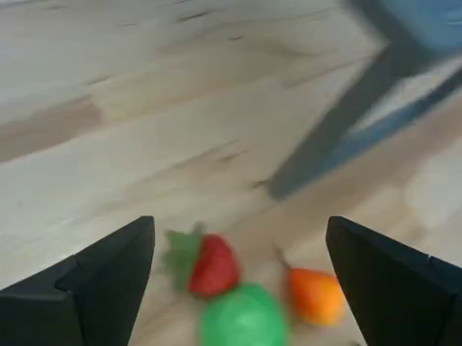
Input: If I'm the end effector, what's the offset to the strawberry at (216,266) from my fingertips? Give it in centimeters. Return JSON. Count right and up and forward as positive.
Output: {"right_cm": -1.2, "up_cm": -4.3, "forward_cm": 3.8}
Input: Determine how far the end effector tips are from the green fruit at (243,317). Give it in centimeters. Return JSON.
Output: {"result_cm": 7.1}
